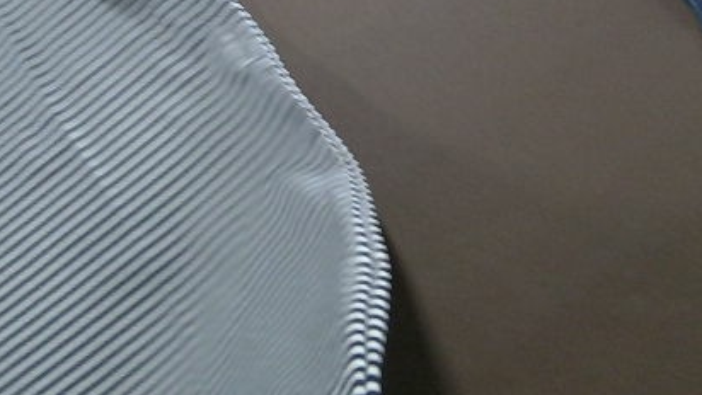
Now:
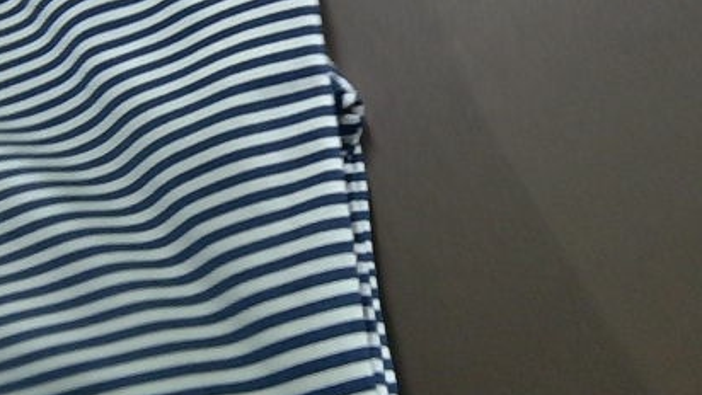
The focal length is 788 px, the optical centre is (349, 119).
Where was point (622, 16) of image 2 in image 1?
out of view
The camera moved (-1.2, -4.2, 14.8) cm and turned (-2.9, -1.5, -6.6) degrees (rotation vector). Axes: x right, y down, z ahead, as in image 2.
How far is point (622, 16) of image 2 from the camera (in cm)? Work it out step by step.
Match in image 1: out of view, so can't triangulate
Depth by eye ≈ 22.5 cm
